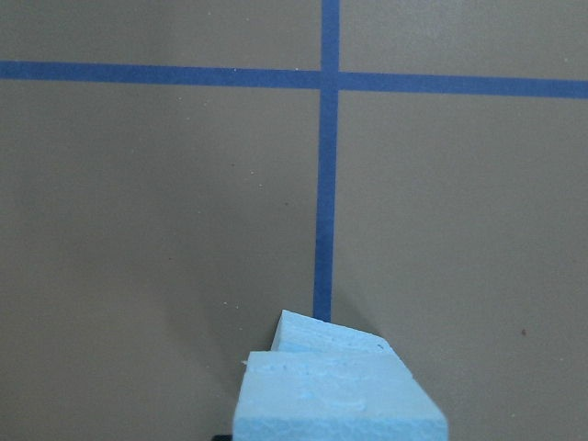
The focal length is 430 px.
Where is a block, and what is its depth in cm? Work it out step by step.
Position in the image: (299, 395)
Edge pixels: (240, 396), (427, 396)
Apparent size = 427 - 240 = 187 px
Physical size ≈ 5.5 cm
Depth = focal length · physical size / apparent size = 430 · 5.5 / 187 = 12.6 cm
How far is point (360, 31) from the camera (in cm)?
23.2
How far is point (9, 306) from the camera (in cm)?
23.3
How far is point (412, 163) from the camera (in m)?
0.234
